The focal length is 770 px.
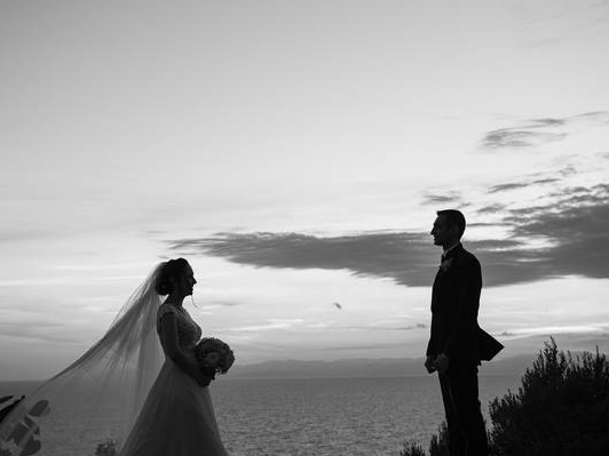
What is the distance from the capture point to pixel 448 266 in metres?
8.29

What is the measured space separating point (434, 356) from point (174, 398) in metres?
2.84

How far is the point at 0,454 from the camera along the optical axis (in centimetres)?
780

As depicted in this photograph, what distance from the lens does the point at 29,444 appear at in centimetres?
783

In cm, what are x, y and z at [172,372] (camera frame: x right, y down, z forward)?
(-144, 158, 838)

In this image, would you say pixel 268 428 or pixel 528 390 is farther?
pixel 268 428

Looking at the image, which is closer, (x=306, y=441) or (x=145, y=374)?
(x=145, y=374)

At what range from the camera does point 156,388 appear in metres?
8.35

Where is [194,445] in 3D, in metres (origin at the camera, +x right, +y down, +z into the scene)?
(-1.18, 2.32, 8.19)

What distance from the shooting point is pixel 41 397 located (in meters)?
8.15

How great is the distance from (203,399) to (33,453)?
1805mm

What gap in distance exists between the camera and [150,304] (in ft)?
29.0

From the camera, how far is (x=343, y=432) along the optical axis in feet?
228

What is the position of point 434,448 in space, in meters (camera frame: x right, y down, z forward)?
(2.07, 3.54, 12.36)

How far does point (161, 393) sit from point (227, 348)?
2.82 ft

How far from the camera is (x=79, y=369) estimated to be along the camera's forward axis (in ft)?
27.6

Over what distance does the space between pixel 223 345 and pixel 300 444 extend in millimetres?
49217

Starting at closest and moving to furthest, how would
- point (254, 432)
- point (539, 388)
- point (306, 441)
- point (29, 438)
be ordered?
point (29, 438), point (539, 388), point (306, 441), point (254, 432)

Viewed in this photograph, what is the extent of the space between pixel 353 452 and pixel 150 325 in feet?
142

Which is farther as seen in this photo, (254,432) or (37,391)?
(254,432)

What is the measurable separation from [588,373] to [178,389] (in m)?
6.00

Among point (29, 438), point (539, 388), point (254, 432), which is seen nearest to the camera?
point (29, 438)

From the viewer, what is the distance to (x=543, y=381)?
11.5m
